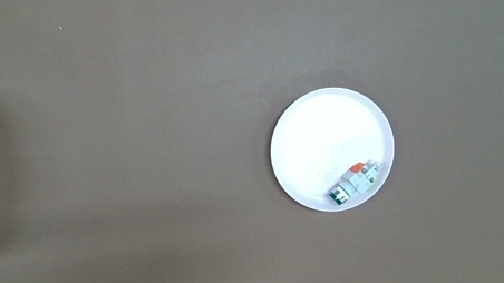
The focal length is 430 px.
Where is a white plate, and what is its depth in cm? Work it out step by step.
Location: (332, 129)
Edges: (271, 149), (394, 149)
Size in the image = 394 - 271 = 123 px
Physical size ≈ 18.4 cm
Depth = focal length * physical size / size in the image = 430 * 18.4 / 123 = 64.3 cm
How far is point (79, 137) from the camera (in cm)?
65.7
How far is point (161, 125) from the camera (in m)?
0.655
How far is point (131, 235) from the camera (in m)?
0.674
